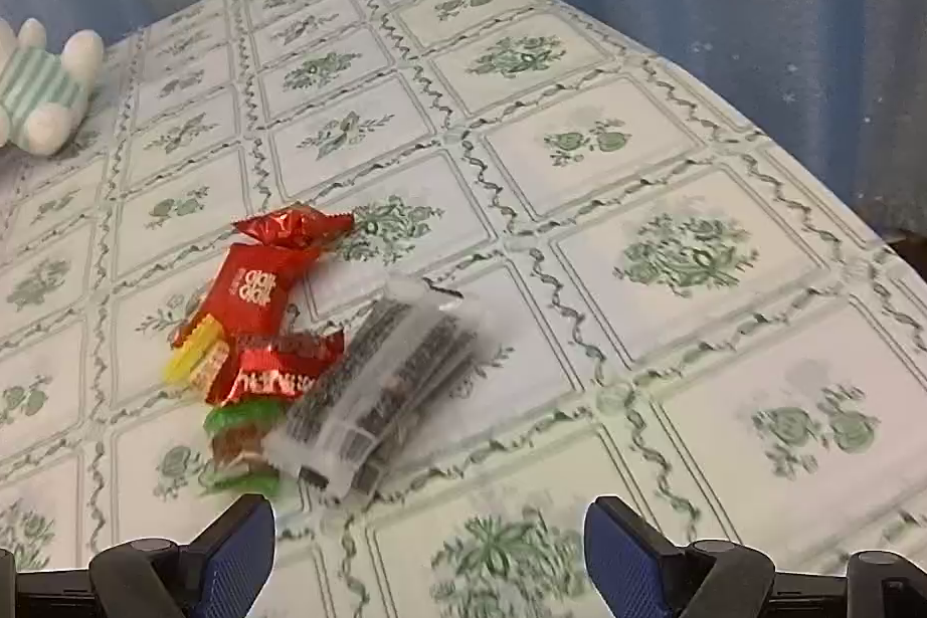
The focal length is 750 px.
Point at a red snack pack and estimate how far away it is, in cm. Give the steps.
Location: (294, 227)
Edges: (234, 226), (353, 226)
Span in the image = 353 − 234 = 119 px
Actual span ≈ 5.4 cm
Distance = focal length × actual span / span in the image = 750 × 5.4 / 119 = 34.0 cm
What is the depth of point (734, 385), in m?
0.229
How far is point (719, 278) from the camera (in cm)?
25.9
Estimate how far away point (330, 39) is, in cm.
48.7
